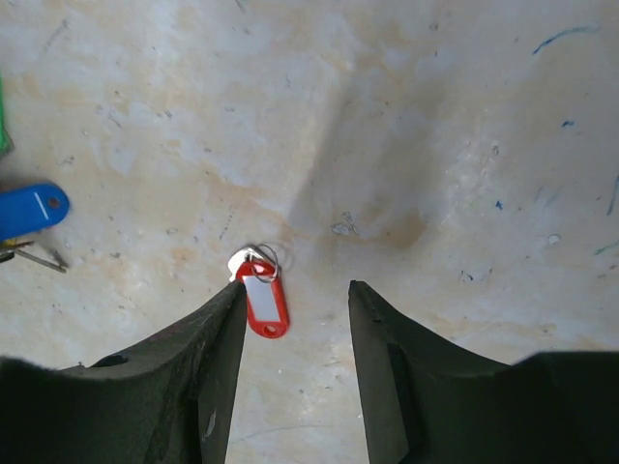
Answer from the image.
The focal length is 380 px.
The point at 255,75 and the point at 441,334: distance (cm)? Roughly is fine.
14
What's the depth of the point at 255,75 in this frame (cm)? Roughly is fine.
15
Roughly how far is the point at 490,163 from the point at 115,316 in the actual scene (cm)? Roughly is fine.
22
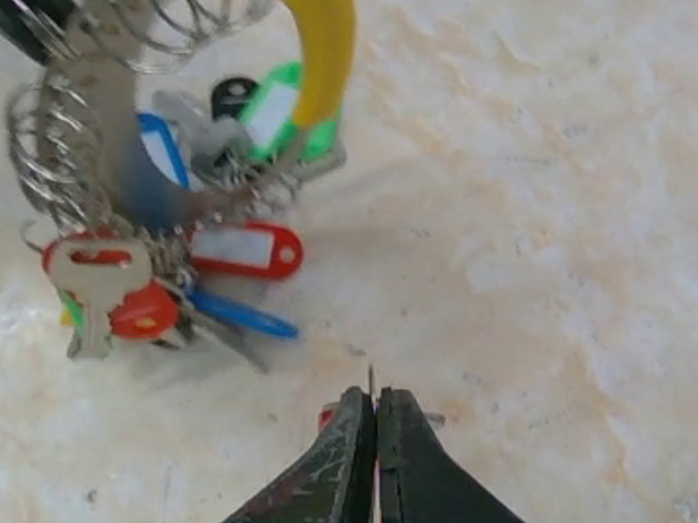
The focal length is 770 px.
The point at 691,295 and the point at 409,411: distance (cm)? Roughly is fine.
20
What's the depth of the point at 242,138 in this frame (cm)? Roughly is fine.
31
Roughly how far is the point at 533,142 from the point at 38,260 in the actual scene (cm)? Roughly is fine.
20
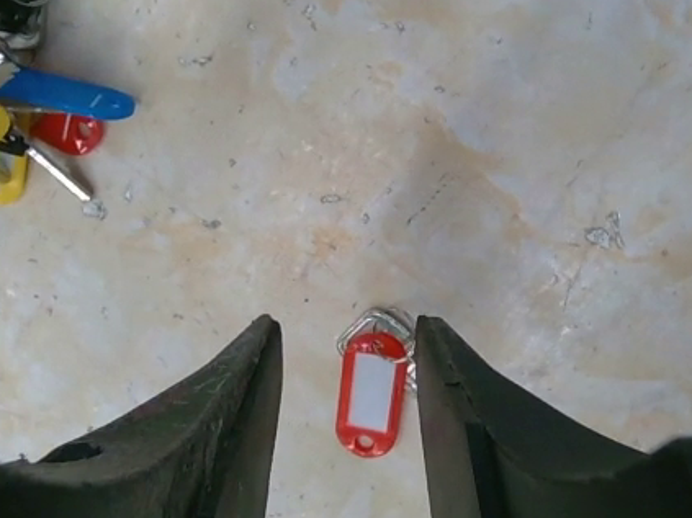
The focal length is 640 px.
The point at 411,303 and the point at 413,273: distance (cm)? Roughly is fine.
1
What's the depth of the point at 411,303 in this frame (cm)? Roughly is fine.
22
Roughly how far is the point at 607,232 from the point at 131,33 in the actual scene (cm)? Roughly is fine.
17
